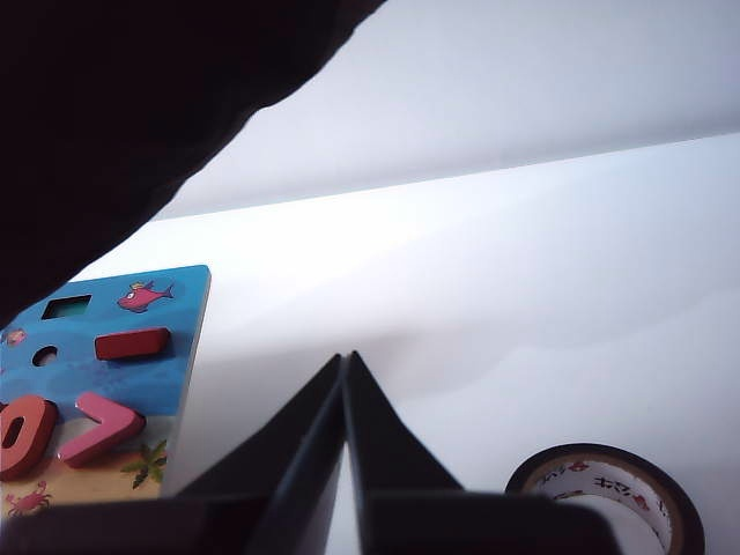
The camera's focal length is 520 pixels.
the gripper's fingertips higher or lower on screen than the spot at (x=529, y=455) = higher
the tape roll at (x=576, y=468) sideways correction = right 8.3 centimeters
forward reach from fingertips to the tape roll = 3.5 centimeters
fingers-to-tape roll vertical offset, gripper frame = down 6.9 centimeters
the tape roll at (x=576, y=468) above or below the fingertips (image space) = below
